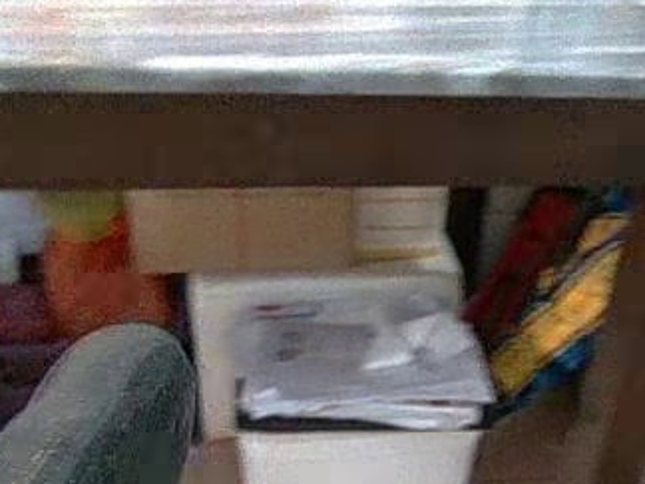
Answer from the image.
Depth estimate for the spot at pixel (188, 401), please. Roughly 0.100 metres from the viewpoint.
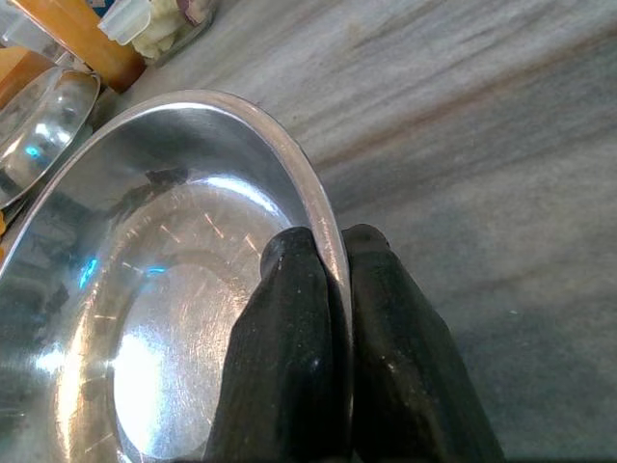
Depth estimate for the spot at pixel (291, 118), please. Roughly 0.202 metres from the viewpoint.
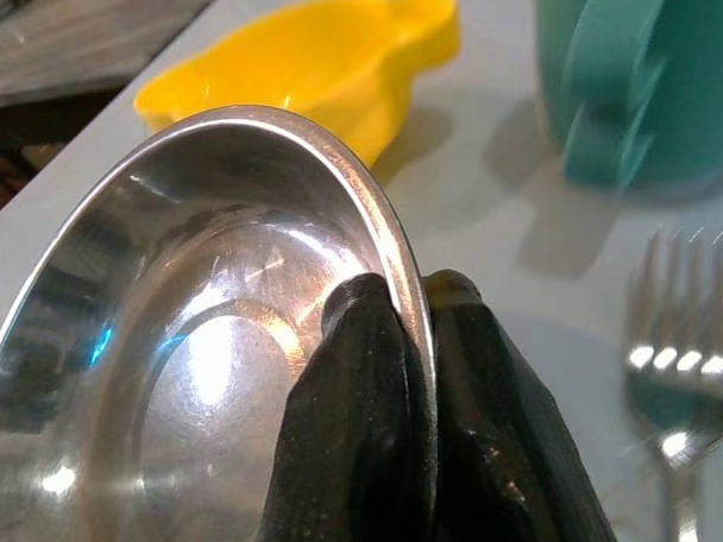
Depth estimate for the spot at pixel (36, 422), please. Roughly 0.155 metres from the viewpoint.
